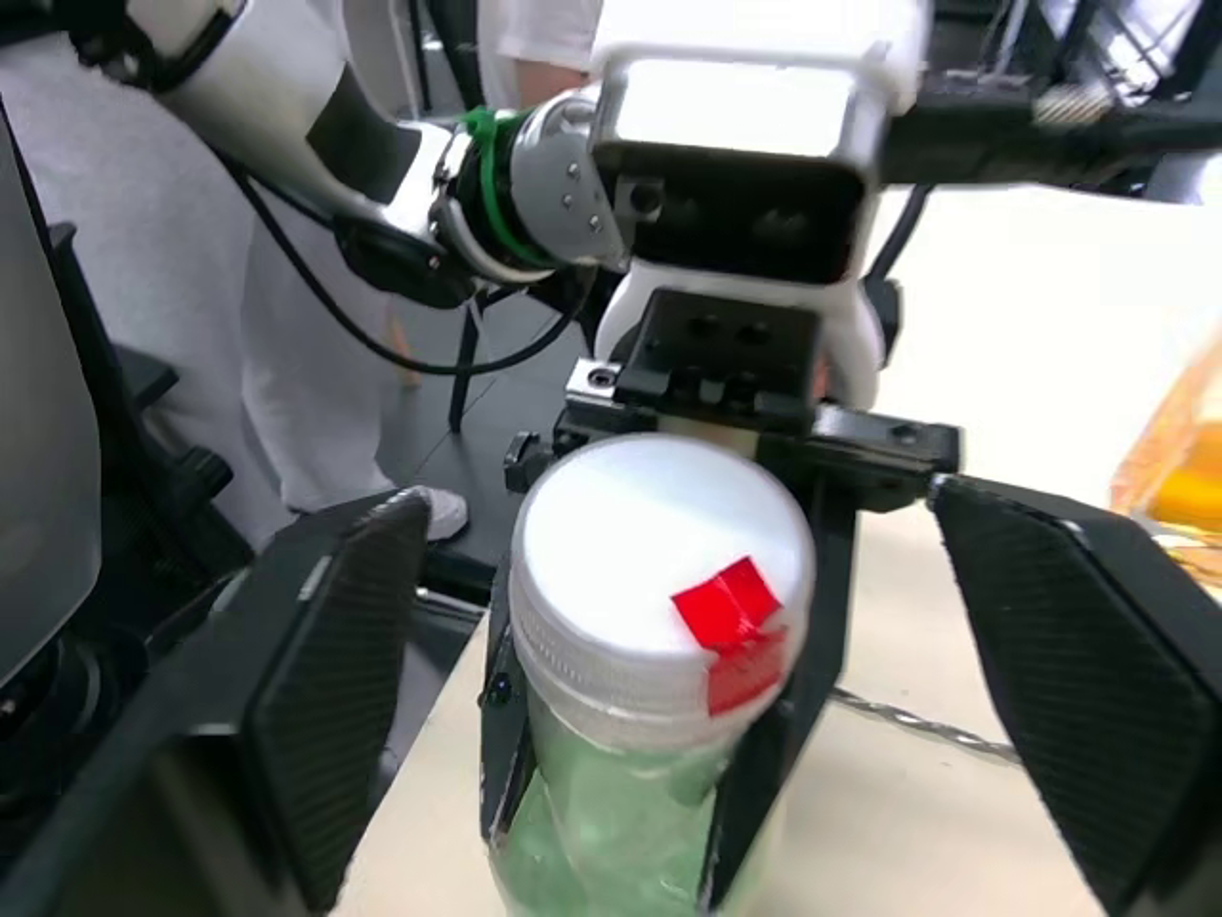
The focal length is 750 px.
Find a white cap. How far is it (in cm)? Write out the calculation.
Position in the image: (638, 516)
Opposite edges: (662, 436), (662, 749)
Span in the image = 749 - 436 = 313 px
Physical span ~ 4.2 cm
Distance = focal length * physical span / span in the image = 750 * 4.2 / 313 = 10.1 cm
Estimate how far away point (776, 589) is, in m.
0.09
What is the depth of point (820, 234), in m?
0.11
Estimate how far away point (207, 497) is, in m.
0.65
